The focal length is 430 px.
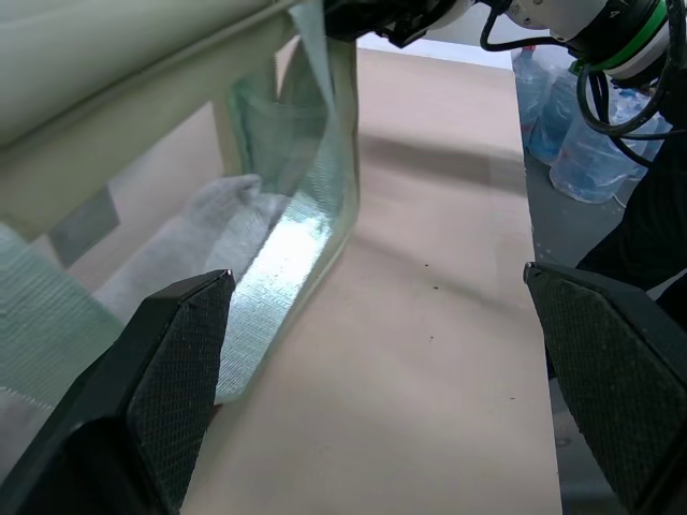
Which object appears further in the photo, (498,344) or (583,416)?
(498,344)

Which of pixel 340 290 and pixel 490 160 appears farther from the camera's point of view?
pixel 490 160

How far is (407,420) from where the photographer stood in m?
0.201

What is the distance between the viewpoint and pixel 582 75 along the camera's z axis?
30.9 centimetres

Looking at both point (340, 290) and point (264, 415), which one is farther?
point (340, 290)

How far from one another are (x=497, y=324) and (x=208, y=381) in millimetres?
202

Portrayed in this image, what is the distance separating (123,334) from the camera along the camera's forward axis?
68 millimetres

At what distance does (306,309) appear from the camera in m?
0.247

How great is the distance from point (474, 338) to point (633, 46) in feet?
0.715

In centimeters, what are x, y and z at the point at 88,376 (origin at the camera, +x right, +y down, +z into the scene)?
(-4.0, 1.8, 6.5)

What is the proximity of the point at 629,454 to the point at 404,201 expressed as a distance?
279mm

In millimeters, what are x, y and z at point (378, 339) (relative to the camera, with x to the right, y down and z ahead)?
(19, 45, 235)

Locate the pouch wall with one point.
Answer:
[290,226]

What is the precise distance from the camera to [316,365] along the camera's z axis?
0.221 metres

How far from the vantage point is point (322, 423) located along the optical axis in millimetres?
198

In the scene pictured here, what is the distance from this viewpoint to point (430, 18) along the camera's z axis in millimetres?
235

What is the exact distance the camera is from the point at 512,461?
189mm

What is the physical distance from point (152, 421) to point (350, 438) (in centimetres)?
14.7
